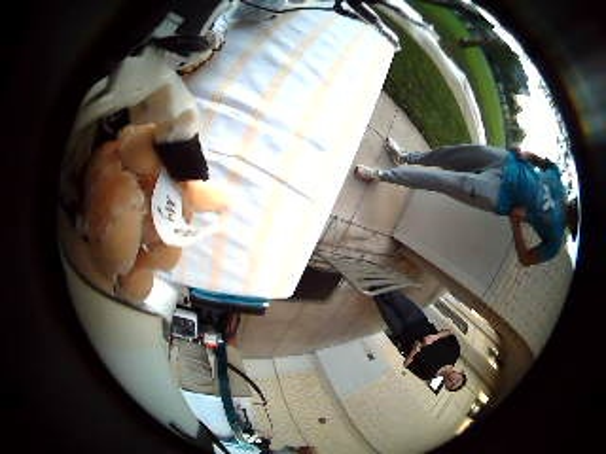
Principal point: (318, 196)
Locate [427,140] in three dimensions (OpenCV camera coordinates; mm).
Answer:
(1302, -800, 1312)

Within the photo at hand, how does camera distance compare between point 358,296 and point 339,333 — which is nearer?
point 358,296

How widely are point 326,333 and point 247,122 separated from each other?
284.0 cm

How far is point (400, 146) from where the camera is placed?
1.198m

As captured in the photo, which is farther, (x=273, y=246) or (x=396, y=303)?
(x=396, y=303)

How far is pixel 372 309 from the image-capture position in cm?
212.3

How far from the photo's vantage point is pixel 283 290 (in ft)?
0.876

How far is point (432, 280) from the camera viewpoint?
265.3 centimetres

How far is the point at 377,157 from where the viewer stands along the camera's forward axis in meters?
1.132

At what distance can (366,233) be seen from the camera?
1.350m

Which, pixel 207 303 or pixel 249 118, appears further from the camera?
pixel 207 303

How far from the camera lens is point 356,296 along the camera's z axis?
5.696 feet

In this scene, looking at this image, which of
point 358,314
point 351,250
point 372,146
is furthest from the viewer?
point 358,314

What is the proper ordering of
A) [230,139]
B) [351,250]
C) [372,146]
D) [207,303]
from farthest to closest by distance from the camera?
[351,250], [372,146], [207,303], [230,139]

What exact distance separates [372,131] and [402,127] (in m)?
0.422

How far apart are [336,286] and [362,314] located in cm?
205.9

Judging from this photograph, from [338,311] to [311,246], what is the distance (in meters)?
2.014

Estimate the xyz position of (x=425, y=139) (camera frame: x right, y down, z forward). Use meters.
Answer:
(1.272, -0.818, 1.308)

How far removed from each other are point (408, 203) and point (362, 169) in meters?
0.832

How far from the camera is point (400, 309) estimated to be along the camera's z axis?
1033 millimetres

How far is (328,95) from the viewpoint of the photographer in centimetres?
18.3

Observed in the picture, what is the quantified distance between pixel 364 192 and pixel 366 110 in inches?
40.34

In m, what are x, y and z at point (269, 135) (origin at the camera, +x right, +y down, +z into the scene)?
(-0.064, -0.099, 0.174)
